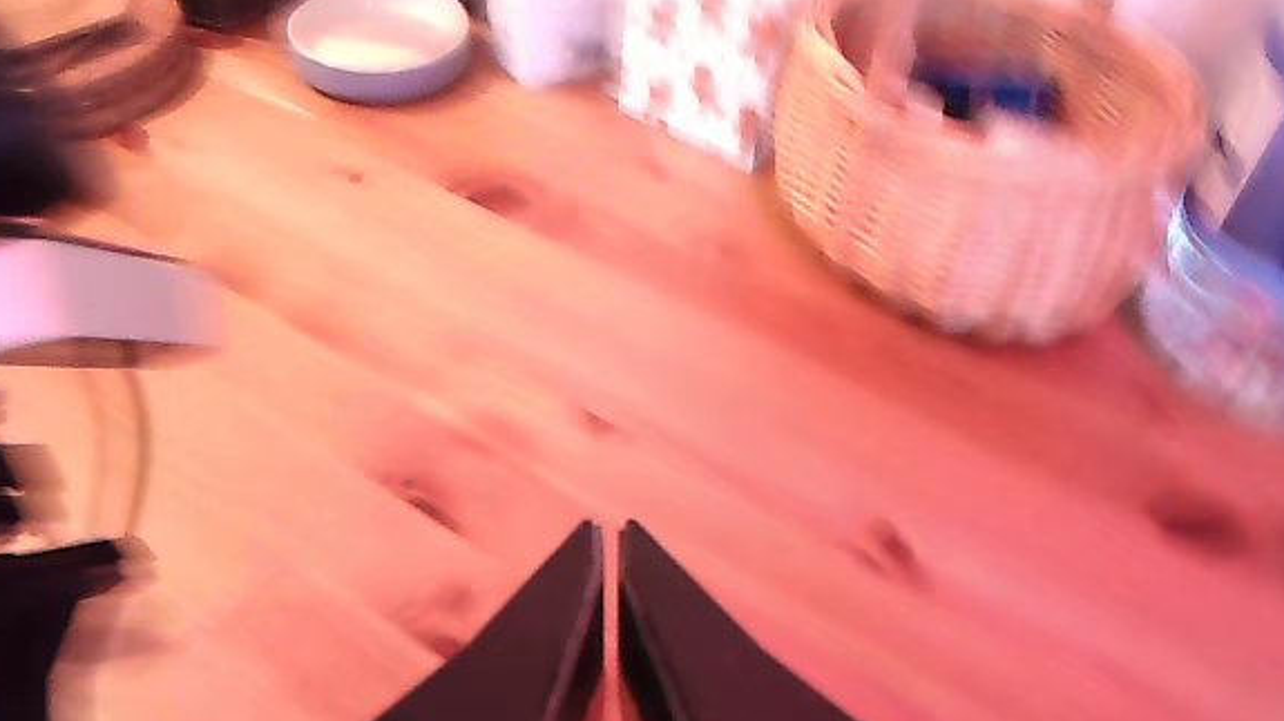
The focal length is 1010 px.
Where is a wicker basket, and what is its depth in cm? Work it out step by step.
Pixel: (988, 239)
Edge pixels: (787, 70), (1189, 70)
Apparent size = 1189 - 787 = 402 px
Actual size ≈ 20.5 cm
Distance = focal length × actual size / apparent size = 1010 × 20.5 / 402 = 51.5 cm
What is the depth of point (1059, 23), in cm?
57.1
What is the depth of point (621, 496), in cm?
46.4
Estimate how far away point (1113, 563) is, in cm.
44.9
